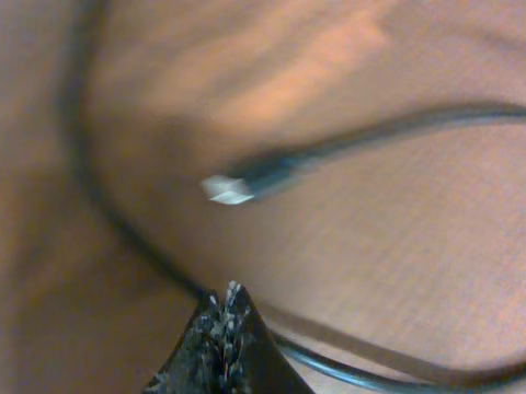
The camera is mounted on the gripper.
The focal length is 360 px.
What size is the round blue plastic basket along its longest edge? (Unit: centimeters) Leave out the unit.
Round blue plastic basket not visible.
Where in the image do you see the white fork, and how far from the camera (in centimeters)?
No white fork in this image.
